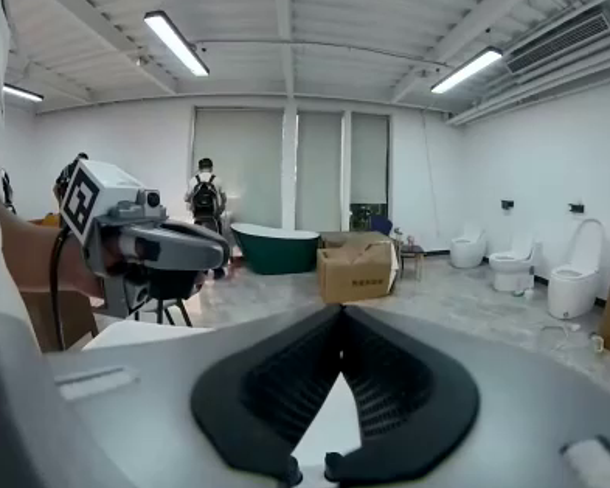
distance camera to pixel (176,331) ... 109.9 centimeters
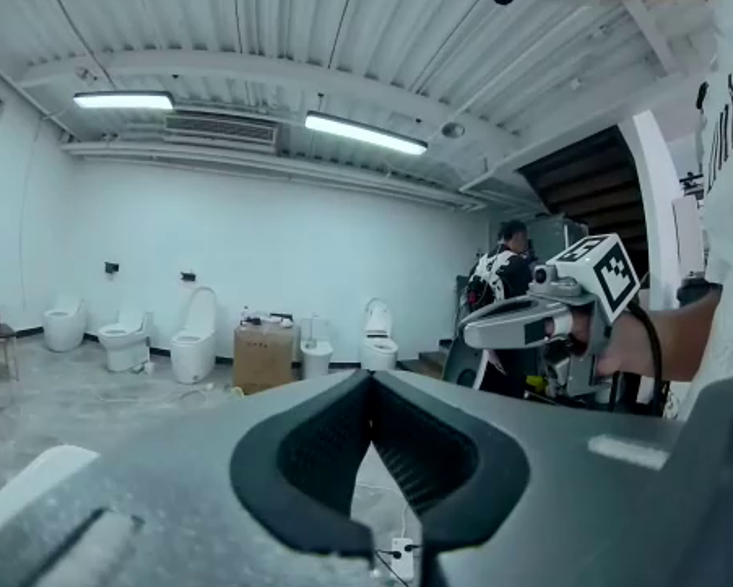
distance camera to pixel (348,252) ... 338.0 centimeters
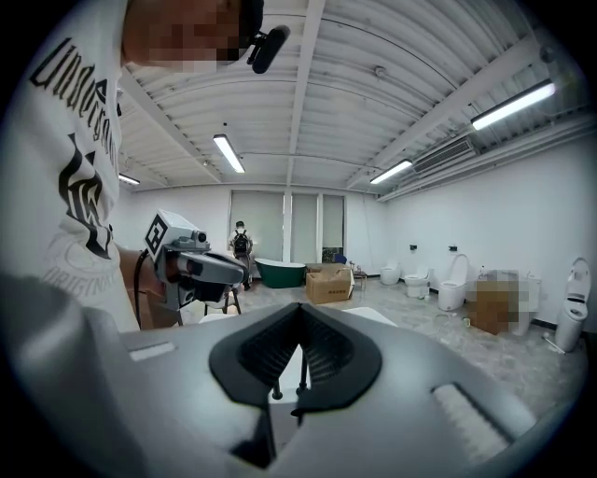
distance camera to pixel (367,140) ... 205.5 centimeters
